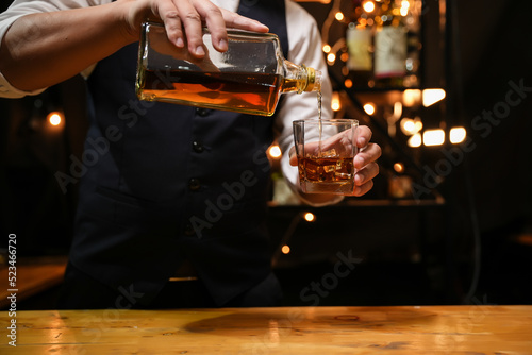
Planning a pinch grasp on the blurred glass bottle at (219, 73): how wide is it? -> 10.5 cm
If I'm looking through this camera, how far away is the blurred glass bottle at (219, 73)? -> 97.7 cm
